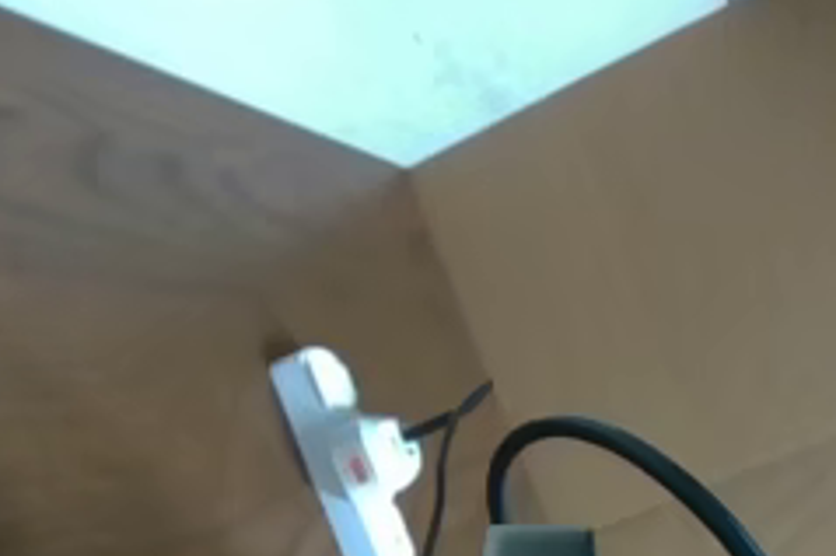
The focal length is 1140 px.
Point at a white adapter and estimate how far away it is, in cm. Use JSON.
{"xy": [362, 459], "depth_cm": 70.3}
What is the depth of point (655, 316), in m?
1.093
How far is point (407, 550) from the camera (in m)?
0.757
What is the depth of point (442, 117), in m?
1.070
